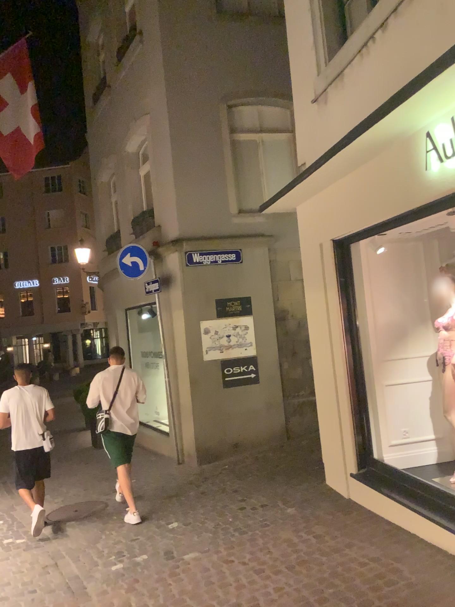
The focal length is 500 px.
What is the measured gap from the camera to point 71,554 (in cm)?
438

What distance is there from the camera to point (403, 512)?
3.98 m

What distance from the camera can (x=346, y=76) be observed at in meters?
4.39

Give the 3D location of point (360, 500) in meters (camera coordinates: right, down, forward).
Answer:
(1.21, 1.84, 4.57)

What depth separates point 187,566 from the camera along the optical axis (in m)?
3.89

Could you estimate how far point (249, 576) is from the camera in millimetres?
3611

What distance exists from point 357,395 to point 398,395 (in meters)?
0.37

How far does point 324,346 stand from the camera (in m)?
5.00

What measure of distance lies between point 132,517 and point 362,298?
123 inches

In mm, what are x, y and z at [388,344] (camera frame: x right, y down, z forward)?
(1561, 452, 4855)

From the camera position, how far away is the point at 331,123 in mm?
4664

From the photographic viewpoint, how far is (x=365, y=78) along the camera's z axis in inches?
160

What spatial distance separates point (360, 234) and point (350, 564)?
251 cm

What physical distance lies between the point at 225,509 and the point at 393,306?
2589 mm

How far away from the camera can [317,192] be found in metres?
4.70

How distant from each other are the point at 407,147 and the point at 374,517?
9.89 ft

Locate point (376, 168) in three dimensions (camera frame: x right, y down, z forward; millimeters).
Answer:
(1161, -992, 3893)
